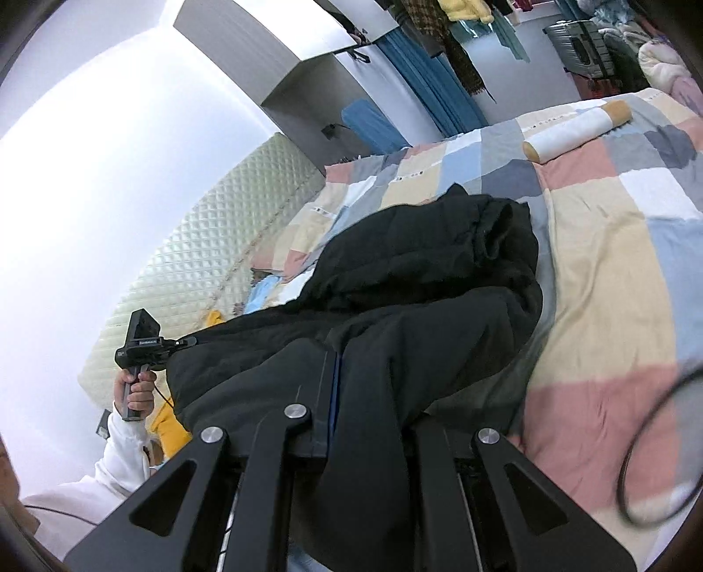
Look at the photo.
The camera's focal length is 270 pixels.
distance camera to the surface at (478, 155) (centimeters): 68
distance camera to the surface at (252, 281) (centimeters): 130
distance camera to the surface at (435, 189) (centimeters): 73
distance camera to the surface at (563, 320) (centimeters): 25
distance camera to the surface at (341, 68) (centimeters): 127
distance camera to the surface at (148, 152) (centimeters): 102
